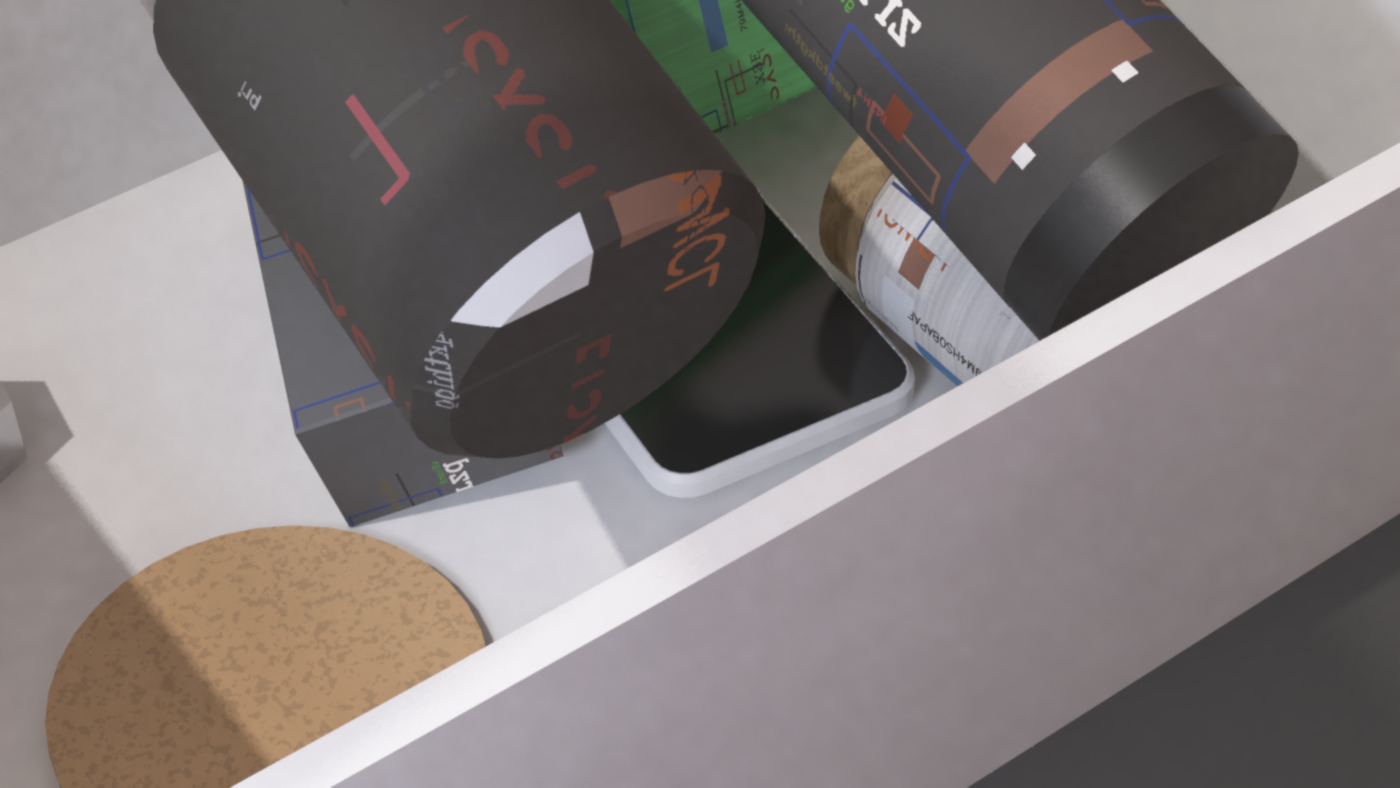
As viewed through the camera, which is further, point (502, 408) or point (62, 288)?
point (62, 288)

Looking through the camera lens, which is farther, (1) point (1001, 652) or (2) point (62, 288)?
(2) point (62, 288)

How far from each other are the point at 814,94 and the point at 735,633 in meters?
0.295

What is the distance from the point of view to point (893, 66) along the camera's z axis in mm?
559

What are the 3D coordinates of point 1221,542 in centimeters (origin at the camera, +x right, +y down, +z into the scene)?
(11.6, 3.3, 58.2)

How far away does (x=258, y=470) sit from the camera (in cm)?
64.3

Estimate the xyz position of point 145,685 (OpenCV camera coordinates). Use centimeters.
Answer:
(-12.6, 6.6, 59.1)

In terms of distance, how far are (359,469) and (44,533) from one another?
3.23 inches

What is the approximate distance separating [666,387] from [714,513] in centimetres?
3.8

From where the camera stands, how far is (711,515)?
631 millimetres

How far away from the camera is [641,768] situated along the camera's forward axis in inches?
19.23

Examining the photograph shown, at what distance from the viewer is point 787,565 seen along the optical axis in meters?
0.478

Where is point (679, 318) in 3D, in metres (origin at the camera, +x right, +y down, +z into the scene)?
(-0.004, -0.016, 0.560)

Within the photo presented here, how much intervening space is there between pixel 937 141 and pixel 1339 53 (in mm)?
152

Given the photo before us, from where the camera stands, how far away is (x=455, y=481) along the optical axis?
625 mm

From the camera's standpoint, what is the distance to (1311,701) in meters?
0.592

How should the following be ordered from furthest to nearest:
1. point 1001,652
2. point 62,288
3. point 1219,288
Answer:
point 62,288
point 1001,652
point 1219,288

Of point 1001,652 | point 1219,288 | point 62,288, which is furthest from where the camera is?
point 62,288

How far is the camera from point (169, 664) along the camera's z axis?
1.954ft

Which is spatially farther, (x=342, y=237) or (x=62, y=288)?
(x=62, y=288)

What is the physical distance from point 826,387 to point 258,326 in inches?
5.93

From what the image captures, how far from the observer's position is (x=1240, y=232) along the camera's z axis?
0.526 m

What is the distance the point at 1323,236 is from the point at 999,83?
0.242 feet
